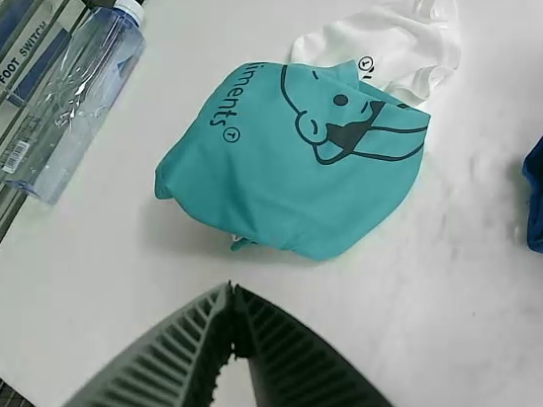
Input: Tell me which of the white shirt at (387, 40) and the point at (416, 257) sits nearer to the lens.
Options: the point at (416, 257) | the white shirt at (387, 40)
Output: the point at (416, 257)
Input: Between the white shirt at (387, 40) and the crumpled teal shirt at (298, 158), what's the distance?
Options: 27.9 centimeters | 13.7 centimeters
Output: 13.7 centimeters
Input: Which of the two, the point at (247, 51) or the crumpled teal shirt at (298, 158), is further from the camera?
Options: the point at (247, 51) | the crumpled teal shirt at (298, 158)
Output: the point at (247, 51)
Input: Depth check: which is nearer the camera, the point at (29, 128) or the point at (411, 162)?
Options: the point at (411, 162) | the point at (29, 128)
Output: the point at (411, 162)
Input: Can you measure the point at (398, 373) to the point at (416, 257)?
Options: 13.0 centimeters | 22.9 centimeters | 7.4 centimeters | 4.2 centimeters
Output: 7.4 centimeters
